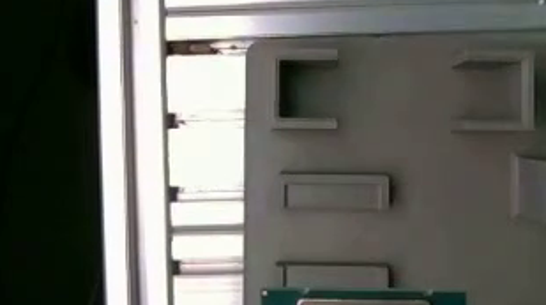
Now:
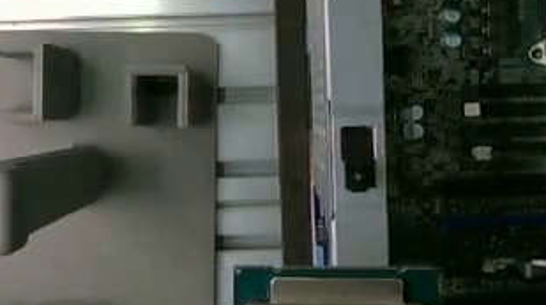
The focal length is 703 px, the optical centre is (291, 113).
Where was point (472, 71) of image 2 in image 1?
out of view
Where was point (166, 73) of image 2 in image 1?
out of view
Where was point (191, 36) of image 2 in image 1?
out of view
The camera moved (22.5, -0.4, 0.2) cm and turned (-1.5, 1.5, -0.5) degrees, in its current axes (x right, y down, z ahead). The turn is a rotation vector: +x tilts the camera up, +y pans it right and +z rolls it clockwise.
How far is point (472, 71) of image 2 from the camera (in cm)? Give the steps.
In image 1: out of view, so can't triangulate
Depth ≈ 35.9 cm
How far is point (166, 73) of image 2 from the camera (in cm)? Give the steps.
In image 1: out of view, so can't triangulate
Depth ≈ 33.5 cm
